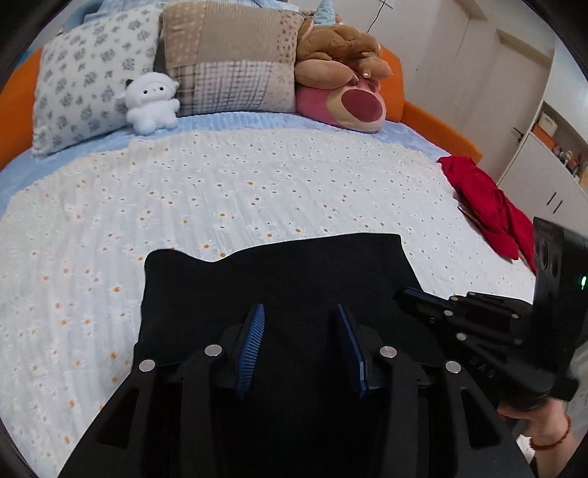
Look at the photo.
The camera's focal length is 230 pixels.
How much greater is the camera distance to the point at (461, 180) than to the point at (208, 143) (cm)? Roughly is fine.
Roughly 8 cm farther from the camera.

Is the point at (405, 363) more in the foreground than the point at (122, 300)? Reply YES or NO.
YES

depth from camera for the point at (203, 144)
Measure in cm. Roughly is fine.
Roughly 34 cm from the viewpoint.

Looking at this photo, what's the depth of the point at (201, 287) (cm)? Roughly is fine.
About 15 cm from the camera.

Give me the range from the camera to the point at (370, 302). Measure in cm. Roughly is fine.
Around 16 cm.

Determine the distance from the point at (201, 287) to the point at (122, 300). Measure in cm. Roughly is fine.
About 7 cm.

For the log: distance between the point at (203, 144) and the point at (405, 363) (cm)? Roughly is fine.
They're about 41 cm apart.

